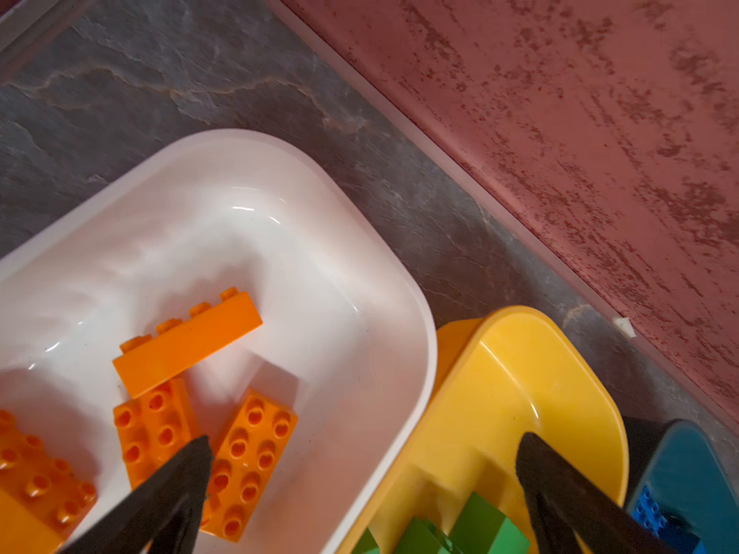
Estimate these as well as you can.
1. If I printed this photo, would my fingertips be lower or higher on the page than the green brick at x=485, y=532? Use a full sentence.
In the photo, the fingertips appear higher than the green brick at x=485, y=532.
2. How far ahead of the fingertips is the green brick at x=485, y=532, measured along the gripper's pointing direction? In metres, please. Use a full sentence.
Along where the gripper points, the separation between its tips and the green brick at x=485, y=532 is 0.055m.
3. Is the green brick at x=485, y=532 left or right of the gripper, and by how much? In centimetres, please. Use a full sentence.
The lateral offset of the green brick at x=485, y=532 from the gripper fingertips is 8.5cm to the right.
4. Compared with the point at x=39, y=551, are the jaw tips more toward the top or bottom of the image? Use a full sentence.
The jaw tips are nearer the top of the image than the point at x=39, y=551.
